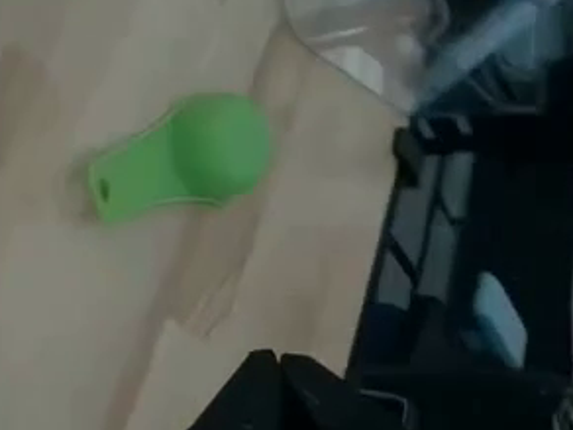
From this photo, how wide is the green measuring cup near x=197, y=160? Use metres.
~0.049 metres

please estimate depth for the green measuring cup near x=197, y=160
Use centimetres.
~33.4 centimetres

